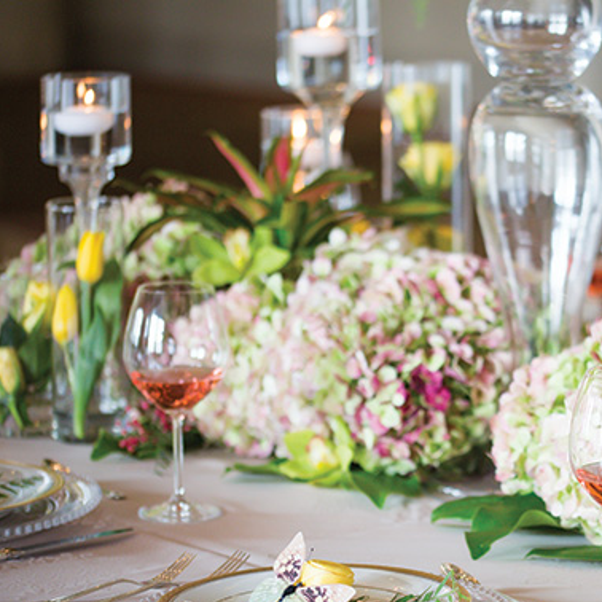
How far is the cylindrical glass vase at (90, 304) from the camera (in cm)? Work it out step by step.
Edge pixels: (84, 207), (90, 440)
Actual size ≈ 22.3 cm
Size in the image = sqrt((90 - 84)^2 + (440 - 207)^2) = 233 px
Focal length ≈ 2520 px
Distance = focal length * actual size / size in the image = 2520 * 22.3 / 233 = 241.2 cm
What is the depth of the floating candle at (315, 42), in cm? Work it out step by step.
Edge pixels: (290, 42), (347, 42)
Actual size ≈ 6.8 cm
Size in the image = 347 - 290 = 57 px
Distance = focal length * actual size / size in the image = 2520 * 6.8 / 57 = 300.6 cm
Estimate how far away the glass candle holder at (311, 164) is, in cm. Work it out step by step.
Edge pixels: (284, 105), (340, 210)
Actual size ≈ 15.3 cm
Size in the image = sqrt((340 - 284)^2 + (210 - 105)^2) = 119 px
Distance = focal length * actual size / size in the image = 2520 * 15.3 / 119 = 324.0 cm
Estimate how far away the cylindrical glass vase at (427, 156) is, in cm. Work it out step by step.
Edge pixels: (425, 61), (427, 246)
Actual size ≈ 25.4 cm
Size in the image = sqrt((427 - 425)^2 + (246 - 61)^2) = 185 px
Distance = focal length * actual size / size in the image = 2520 * 25.4 / 185 = 346.0 cm
